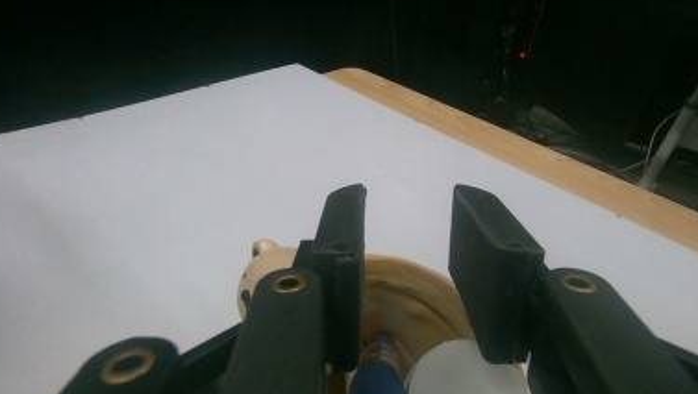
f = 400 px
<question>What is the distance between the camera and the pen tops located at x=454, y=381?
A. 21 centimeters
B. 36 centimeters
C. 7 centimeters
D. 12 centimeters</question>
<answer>C</answer>
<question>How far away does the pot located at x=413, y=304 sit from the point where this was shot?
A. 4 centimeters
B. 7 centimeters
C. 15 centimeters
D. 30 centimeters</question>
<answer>C</answer>
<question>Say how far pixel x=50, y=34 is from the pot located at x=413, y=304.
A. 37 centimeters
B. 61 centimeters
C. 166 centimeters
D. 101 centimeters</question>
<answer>D</answer>
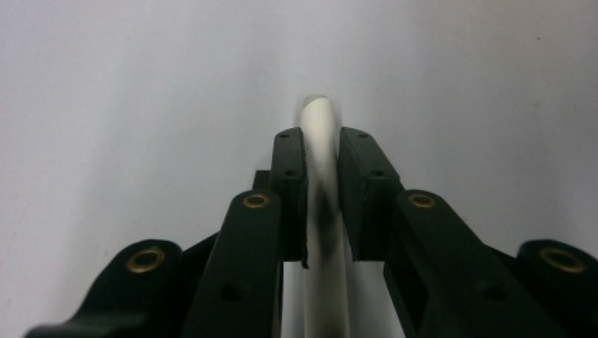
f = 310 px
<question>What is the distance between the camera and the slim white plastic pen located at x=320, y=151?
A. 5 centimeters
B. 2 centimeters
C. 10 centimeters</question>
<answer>C</answer>
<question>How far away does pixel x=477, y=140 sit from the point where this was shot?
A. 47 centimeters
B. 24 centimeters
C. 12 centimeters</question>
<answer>C</answer>
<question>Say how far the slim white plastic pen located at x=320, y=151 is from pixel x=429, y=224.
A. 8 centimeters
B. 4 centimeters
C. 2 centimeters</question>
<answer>B</answer>
